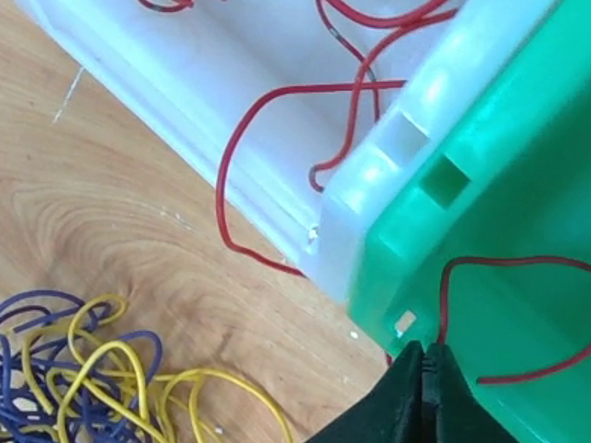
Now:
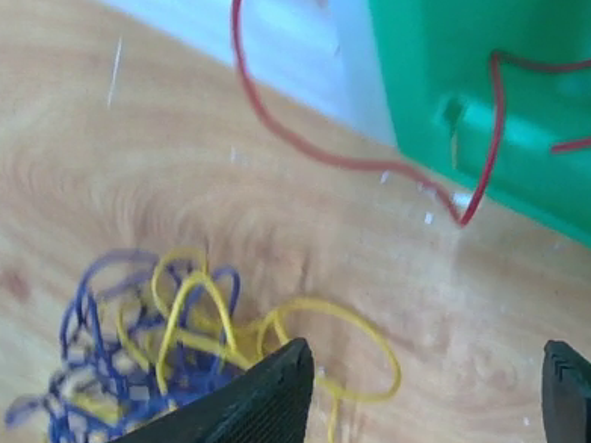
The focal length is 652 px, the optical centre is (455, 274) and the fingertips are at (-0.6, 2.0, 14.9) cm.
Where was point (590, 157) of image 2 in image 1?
[509, 394]
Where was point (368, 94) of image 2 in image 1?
[332, 285]
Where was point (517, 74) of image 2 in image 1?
[463, 272]
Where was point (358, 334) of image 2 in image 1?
[263, 410]
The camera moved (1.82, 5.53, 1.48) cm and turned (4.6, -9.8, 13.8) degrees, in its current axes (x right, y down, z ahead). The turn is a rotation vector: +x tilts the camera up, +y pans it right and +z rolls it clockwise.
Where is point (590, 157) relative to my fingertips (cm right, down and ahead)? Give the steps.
Match in image 1: (509, 394)
Lens distortion: small
With the camera's turn undone = (509, 394) rotated by (-4.6, 9.8, -13.8) degrees = (660, 422)
Parallax in y = 422 - 157 = 265 px
Pixels from centre = 422 - 274 = 148 px
Depth = (focal length * move down - pixels from centre * move ahead) / parallax = (652 * 5.53 - 148 * 1.48) / 265 = (3605.56 - 219.04) / 265 = 3386.52 / 265 = 12.8 cm
Right of the camera = (x - centre x) * depth / focal length = (590 - 455) * 12.8 / 652 = 2.7 cm
Down from the camera = (y - centre y) * depth / focal length = (157 - 274) * 12.8 / 652 = -2.3 cm
From the fingertips = (right, down, depth) - fingertips = (2.7, -2.3, 12.8) - (-0.6, 2.0, 14.9) = (3.3, -4.3, -2.1) cm
Would closing now pinch that exact spot? no
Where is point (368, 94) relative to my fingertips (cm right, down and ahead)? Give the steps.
Match in image 1: (332, 285)
Lens distortion: small
With the camera's turn undone = (332, 285) rotated by (-4.6, 9.8, -13.8) degrees = (456, 352)
Parallax in y = 352 - 94 = 258 px
Pixels from centre = 352 - 274 = 78 px
Depth = (focal length * move down - pixels from centre * move ahead) / parallax = (652 * 5.53 - 78 * 1.48) / 258 = (3605.56 - 115.44) / 258 = 3490.12 / 258 = 13.5 cm
Right of the camera = (x - centre x) * depth / focal length = (368 - 455) * 13.5 / 652 = -1.8 cm
Down from the camera = (y - centre y) * depth / focal length = (94 - 274) * 13.5 / 652 = -3.7 cm
From the fingertips = (right, down, depth) - fingertips = (-1.8, -3.7, 13.5) - (-0.6, 2.0, 14.9) = (-1.2, -5.7, -1.4) cm
Would closing now pinch that exact spot? no
